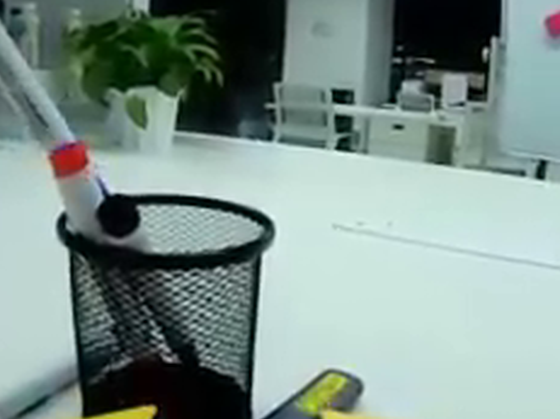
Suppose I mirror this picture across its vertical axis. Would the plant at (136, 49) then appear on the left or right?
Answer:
right
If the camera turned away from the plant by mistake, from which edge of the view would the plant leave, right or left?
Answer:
left
